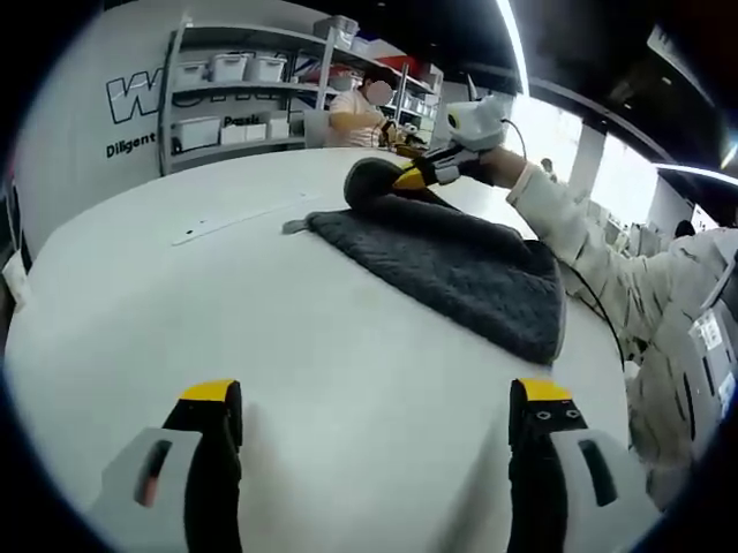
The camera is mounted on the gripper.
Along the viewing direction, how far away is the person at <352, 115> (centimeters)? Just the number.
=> 116.8
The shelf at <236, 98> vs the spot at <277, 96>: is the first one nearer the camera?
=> Yes.
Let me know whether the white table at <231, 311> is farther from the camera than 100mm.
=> Yes.
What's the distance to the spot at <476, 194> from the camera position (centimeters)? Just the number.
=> 72.3
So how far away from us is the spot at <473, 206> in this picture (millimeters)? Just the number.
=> 569
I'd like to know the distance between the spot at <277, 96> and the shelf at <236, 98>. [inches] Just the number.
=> 21.2
